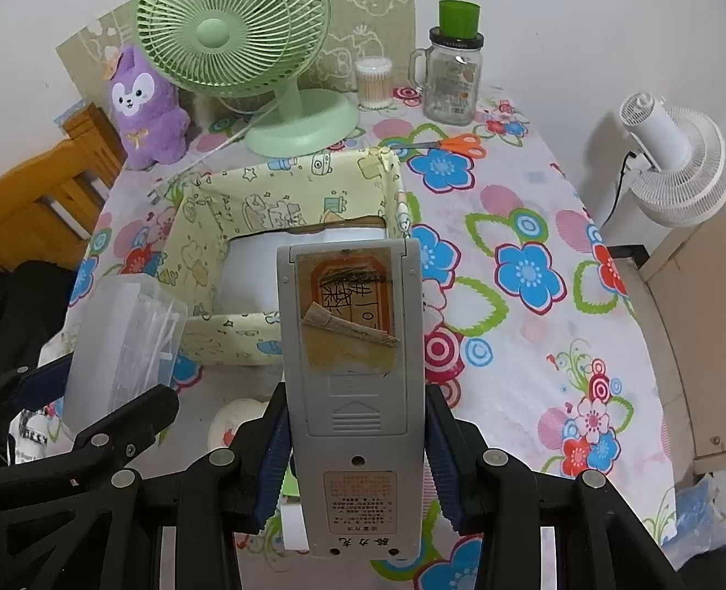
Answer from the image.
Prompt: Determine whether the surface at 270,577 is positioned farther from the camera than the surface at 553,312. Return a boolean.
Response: false

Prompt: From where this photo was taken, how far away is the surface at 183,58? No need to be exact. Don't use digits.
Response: two hundred fifty-two millimetres

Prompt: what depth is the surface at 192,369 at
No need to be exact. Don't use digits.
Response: two hundred ninety-four millimetres

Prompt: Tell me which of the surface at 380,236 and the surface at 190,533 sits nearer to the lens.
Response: the surface at 190,533

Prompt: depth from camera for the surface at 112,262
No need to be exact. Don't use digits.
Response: three hundred seventy-four millimetres

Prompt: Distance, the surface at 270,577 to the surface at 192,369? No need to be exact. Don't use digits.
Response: two hundred six millimetres

